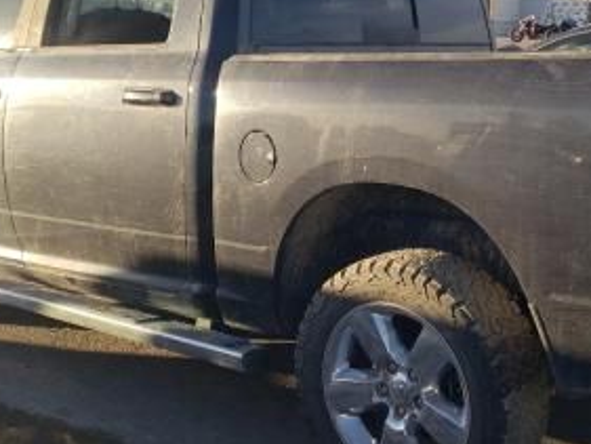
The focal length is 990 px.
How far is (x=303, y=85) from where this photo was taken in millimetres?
3246

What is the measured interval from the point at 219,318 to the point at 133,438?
22.5 inches

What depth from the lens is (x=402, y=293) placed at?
9.93ft

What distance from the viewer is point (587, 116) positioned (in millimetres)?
2576

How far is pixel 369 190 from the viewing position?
319 cm

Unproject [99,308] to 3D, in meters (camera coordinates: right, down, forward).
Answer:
(-0.78, 0.34, 4.07)

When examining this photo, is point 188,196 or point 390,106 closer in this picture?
point 390,106

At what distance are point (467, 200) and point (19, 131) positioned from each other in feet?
7.04

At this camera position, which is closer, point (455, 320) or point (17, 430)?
point (455, 320)

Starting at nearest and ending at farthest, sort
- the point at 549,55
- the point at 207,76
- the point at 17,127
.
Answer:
the point at 549,55
the point at 207,76
the point at 17,127

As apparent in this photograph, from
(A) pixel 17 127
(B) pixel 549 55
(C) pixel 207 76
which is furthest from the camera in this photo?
(A) pixel 17 127

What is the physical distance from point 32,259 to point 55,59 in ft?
2.82

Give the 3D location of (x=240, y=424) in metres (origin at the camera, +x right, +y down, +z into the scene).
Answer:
(-0.21, 0.80, 3.99)

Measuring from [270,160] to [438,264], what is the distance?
2.30ft

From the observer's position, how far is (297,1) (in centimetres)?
383

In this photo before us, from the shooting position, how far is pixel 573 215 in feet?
8.62

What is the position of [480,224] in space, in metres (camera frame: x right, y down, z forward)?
(0.54, 0.01, 2.84)

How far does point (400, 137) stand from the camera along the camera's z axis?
9.75 feet

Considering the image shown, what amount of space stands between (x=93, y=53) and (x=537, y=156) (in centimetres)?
204

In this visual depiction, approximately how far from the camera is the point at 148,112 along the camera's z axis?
145 inches

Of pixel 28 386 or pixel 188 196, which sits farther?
pixel 28 386

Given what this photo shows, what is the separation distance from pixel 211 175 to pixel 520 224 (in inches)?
48.6

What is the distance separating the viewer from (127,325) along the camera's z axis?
379 cm
